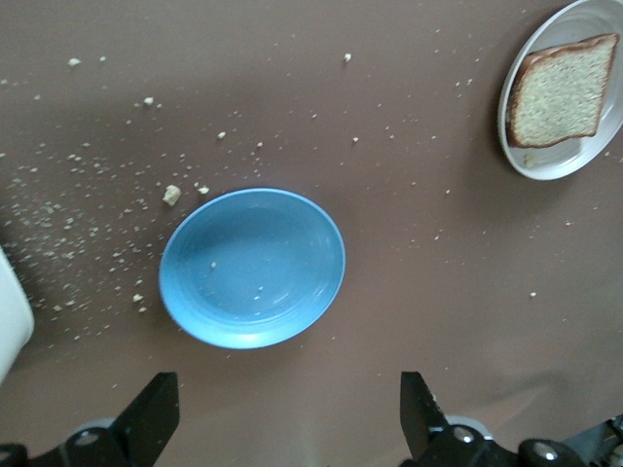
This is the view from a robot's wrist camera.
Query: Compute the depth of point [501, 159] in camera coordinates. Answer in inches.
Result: approximately 18.5 inches
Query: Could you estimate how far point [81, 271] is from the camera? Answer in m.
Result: approximately 0.367 meters
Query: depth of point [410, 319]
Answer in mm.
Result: approximately 545 millimeters
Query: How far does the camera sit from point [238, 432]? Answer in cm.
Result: approximately 53.6 centimeters
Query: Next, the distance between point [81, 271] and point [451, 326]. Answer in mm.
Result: approximately 499 millimeters
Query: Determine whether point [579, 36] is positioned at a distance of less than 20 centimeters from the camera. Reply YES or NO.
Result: NO
